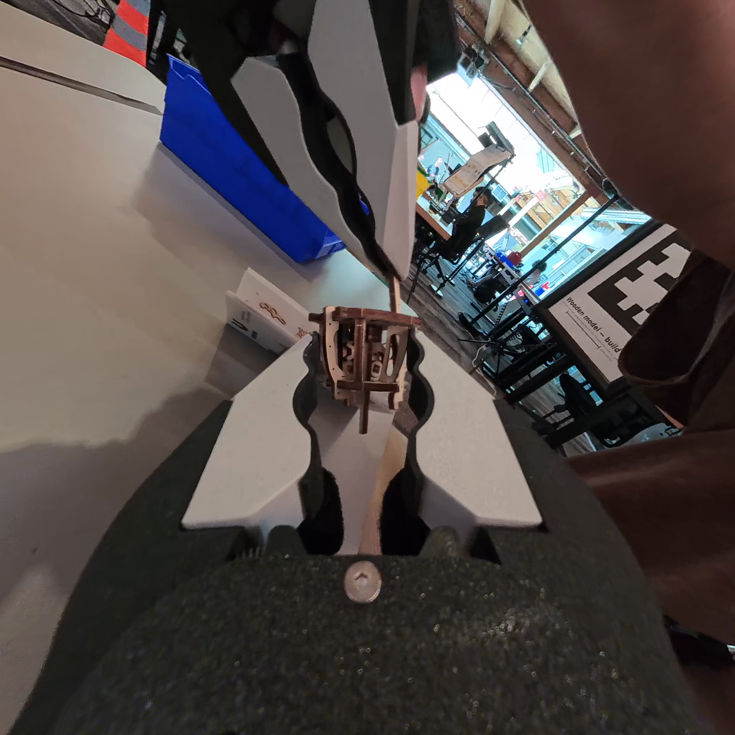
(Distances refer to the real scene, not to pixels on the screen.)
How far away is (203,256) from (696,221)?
438mm

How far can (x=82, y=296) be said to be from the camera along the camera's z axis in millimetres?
224

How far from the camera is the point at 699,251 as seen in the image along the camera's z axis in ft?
0.83

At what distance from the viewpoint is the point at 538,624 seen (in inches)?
1.78

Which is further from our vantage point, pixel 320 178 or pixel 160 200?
pixel 160 200

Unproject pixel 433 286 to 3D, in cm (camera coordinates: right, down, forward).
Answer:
(85.9, -105.3, 400.9)

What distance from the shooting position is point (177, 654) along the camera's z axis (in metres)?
0.04

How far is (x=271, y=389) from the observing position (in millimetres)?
98

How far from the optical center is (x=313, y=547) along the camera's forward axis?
215 mm

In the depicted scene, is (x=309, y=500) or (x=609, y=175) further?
(x=609, y=175)

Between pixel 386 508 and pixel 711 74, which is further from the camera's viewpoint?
pixel 386 508

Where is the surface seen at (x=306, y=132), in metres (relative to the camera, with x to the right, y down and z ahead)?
(-0.024, -0.094, 0.123)

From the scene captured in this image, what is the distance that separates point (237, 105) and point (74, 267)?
20.5 cm

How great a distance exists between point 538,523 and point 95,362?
10.09 inches

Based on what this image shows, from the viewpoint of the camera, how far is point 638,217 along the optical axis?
195.37 inches

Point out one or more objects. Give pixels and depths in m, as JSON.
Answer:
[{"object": "white table", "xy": [79, 278], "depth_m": 0.232}, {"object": "black-and-white marker board", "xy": [636, 286], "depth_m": 0.522}, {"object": "blue bin", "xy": [239, 171], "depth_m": 0.439}, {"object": "stick", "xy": [394, 294], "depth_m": 0.158}]

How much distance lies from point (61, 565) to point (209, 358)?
0.16 m

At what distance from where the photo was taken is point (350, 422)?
0.32m
